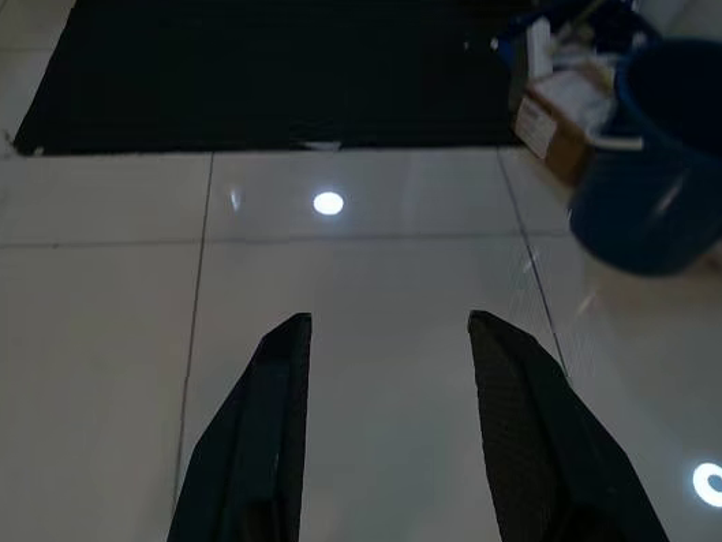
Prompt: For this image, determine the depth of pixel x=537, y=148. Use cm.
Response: 105.1 centimeters or so.

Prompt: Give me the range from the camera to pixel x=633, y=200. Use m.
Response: About 0.829 meters from the camera.

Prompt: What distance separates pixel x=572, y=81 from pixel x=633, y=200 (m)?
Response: Around 0.305 meters, point to point.

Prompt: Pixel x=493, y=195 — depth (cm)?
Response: Roughly 101.5 centimeters.

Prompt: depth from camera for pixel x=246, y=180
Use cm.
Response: Roughly 100.8 centimeters from the viewpoint.

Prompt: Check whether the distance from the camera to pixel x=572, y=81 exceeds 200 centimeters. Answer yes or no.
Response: No.

